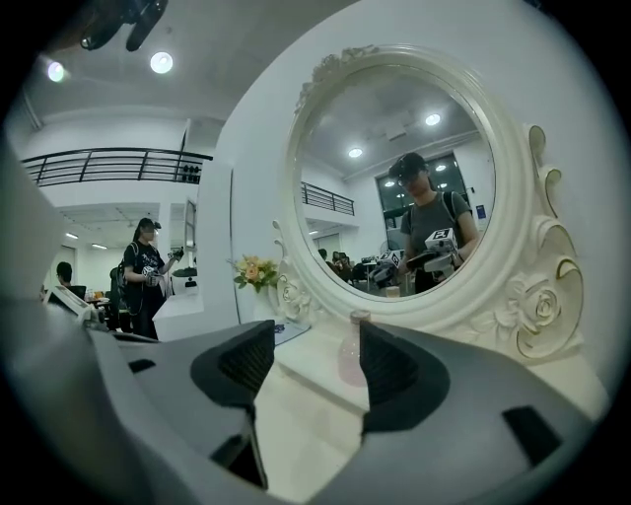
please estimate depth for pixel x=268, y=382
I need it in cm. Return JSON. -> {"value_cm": 27.3}
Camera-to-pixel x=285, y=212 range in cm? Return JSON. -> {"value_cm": 42.0}
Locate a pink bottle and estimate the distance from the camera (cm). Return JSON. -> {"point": [352, 348], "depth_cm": 18.8}
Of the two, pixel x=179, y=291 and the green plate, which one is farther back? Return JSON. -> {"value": null}
